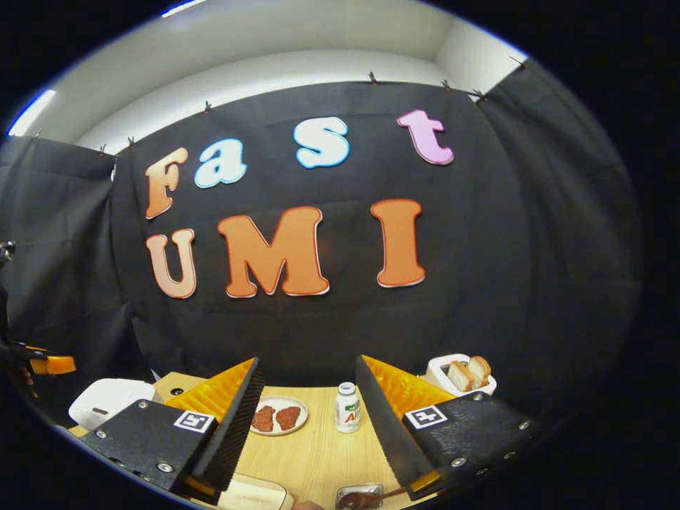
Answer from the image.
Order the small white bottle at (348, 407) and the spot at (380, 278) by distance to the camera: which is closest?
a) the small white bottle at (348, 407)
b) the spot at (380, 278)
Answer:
a)
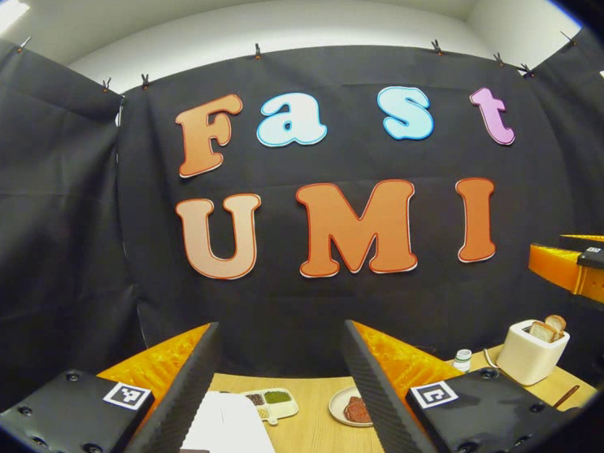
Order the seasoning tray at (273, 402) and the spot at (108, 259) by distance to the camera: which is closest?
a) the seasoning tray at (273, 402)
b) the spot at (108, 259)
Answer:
a)
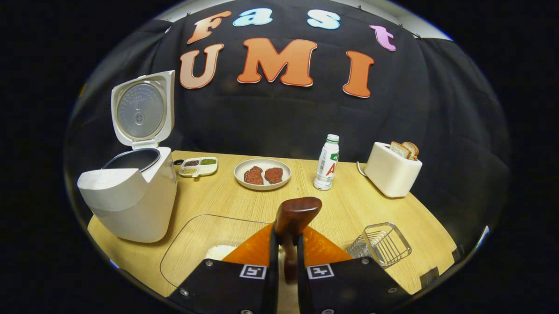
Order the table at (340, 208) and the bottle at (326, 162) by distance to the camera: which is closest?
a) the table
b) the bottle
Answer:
a)
